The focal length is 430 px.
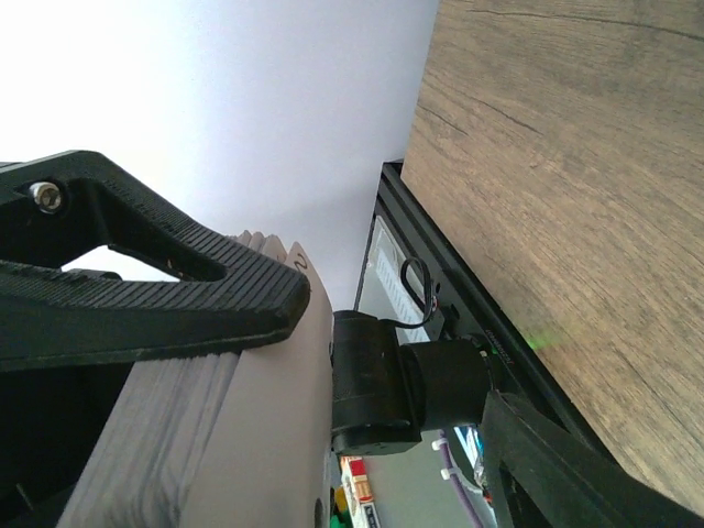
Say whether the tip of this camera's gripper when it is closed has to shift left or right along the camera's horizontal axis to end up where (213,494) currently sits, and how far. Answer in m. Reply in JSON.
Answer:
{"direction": "left", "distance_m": 0.018}

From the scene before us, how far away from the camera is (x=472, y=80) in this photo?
34.1 cm

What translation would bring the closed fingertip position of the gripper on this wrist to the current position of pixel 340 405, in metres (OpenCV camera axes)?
(-0.007, 0.048, 0.153)

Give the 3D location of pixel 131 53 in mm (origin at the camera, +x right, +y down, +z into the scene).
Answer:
(-207, -200, 402)

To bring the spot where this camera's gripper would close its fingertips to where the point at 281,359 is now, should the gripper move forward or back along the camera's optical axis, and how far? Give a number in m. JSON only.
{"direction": "back", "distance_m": 0.021}

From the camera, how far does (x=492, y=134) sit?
318mm

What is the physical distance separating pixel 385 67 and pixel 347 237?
22.2 cm

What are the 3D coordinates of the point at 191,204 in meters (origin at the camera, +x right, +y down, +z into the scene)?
(-0.186, -0.071, 0.506)

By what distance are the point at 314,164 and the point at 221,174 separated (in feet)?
0.356

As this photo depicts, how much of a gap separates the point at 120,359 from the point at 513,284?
0.275 metres

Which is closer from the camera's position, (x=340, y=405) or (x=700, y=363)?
(x=700, y=363)

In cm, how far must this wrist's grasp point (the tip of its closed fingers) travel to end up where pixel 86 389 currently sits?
8.3

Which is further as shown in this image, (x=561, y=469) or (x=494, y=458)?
(x=494, y=458)

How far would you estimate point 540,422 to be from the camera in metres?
0.074

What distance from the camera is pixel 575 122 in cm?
24.0

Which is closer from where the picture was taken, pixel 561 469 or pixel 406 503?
pixel 561 469

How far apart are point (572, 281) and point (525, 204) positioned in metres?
0.064

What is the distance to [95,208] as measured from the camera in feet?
0.334

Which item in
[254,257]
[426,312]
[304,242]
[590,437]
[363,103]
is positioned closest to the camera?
[254,257]

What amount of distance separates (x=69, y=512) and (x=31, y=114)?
484 mm

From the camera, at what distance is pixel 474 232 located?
13.58 inches

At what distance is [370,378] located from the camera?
0.842 feet

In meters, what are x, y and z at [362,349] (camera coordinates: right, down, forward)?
(0.008, 0.053, 0.267)

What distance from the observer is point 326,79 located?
1.513 ft

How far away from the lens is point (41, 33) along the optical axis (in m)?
0.376

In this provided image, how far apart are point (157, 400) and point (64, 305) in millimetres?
21

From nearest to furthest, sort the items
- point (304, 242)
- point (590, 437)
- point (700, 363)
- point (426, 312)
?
1. point (700, 363)
2. point (590, 437)
3. point (426, 312)
4. point (304, 242)
